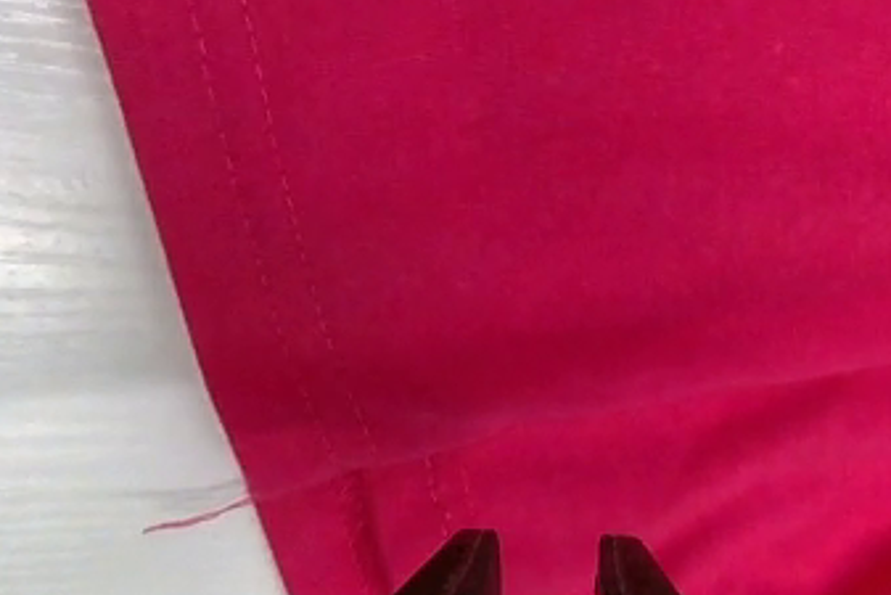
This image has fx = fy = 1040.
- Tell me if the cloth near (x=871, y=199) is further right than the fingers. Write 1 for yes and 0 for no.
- 1
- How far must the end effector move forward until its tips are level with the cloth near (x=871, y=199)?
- 6.5 centimeters
